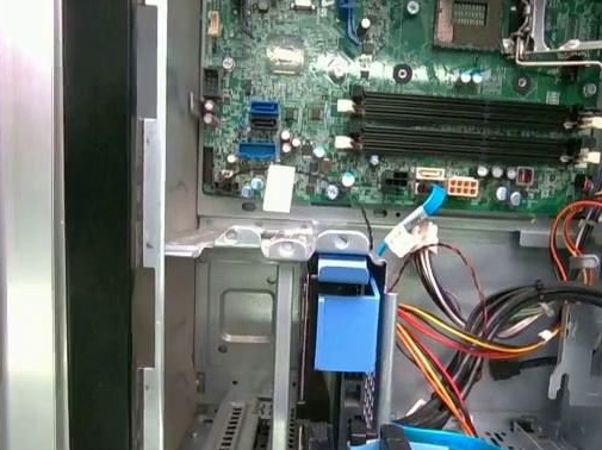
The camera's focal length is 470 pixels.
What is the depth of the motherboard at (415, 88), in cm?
29.0
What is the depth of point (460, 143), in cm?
28.8
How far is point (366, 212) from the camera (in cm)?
30.4
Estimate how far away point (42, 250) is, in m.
0.308
